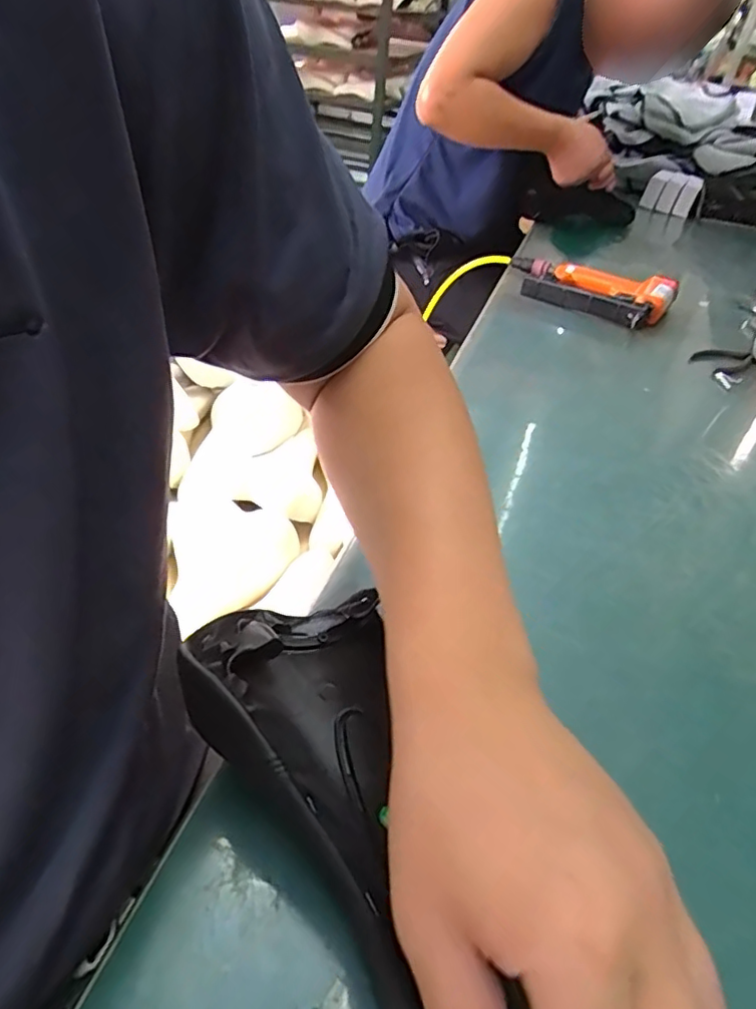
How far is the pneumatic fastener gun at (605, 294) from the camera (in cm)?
90.2
